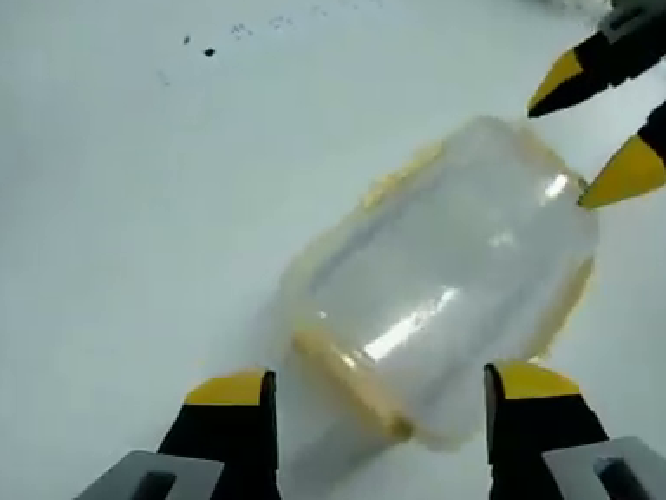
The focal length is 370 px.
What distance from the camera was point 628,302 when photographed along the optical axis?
23.9 cm

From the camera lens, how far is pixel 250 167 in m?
0.250

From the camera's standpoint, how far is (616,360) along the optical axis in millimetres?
219

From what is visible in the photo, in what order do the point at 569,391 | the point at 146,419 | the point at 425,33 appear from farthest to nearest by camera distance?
the point at 425,33 > the point at 146,419 > the point at 569,391

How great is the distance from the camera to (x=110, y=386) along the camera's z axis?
0.606 ft

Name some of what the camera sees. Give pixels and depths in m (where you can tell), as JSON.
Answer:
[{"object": "yellow latches", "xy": [354, 384]}, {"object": "clear plastic food container", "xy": [444, 276]}, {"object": "white table", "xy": [77, 181], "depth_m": 0.229}]

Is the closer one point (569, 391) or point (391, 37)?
point (569, 391)

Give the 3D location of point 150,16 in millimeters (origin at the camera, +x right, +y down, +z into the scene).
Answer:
(-211, -241, 306)

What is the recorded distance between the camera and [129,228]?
0.731ft

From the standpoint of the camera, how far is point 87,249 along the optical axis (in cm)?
21.3

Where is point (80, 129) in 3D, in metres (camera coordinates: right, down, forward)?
(-0.218, -0.090, 0.246)

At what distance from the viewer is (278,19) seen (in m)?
0.317

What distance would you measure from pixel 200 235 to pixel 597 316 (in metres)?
0.297

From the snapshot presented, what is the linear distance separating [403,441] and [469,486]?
5.5cm

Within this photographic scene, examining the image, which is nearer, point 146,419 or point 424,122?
point 146,419

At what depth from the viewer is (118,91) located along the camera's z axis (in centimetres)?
26.4

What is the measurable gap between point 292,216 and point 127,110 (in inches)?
6.82

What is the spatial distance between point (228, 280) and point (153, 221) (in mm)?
67
